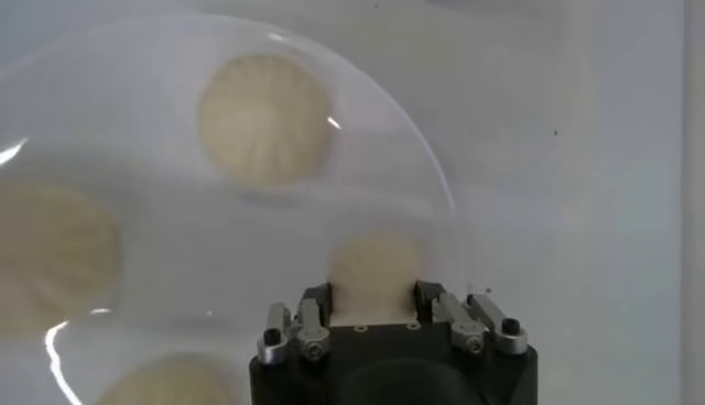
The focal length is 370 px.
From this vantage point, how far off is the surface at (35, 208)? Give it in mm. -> 230
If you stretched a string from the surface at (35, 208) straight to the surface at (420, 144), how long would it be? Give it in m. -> 0.256
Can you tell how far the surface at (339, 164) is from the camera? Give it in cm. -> 26.7
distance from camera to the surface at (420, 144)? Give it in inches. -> 10.4
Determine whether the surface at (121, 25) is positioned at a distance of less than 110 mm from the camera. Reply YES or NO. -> NO
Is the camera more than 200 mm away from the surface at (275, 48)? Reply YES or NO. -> YES
